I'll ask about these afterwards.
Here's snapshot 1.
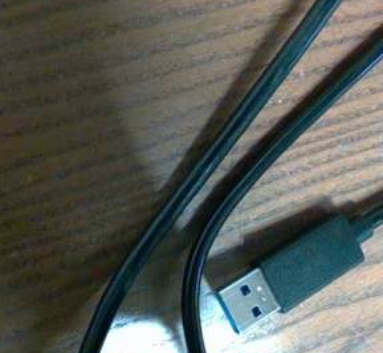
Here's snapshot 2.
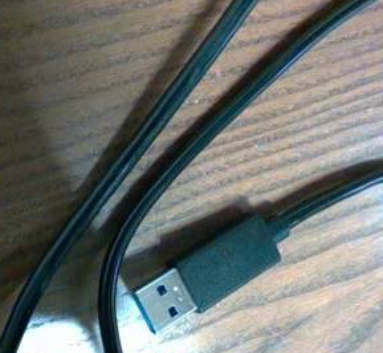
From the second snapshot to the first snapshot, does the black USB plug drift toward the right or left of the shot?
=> right
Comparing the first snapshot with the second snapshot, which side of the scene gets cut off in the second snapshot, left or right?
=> left
